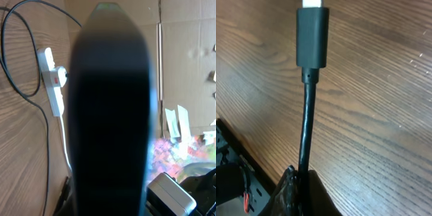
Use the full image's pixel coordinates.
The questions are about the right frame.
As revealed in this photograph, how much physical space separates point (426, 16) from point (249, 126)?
0.332 meters

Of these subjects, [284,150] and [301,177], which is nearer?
[301,177]

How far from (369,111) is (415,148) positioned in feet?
0.216

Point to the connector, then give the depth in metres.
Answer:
(312, 37), 0.078 metres

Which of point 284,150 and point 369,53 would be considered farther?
point 284,150

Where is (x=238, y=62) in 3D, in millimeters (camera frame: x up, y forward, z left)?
(94, 394, 178)

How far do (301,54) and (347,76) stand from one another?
19.2cm

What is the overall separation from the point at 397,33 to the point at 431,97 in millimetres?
81

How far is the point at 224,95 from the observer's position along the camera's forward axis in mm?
423

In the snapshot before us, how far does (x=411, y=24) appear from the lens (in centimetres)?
22.5

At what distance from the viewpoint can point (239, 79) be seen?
393 millimetres

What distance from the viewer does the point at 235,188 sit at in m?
0.314

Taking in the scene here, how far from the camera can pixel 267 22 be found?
0.346m

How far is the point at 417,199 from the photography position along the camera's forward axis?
0.745 feet

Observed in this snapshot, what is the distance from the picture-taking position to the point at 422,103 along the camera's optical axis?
0.728ft

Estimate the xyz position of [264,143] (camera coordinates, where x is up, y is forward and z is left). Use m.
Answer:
(-0.065, 0.358, 0.111)

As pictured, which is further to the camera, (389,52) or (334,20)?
(334,20)

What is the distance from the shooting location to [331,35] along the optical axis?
278mm
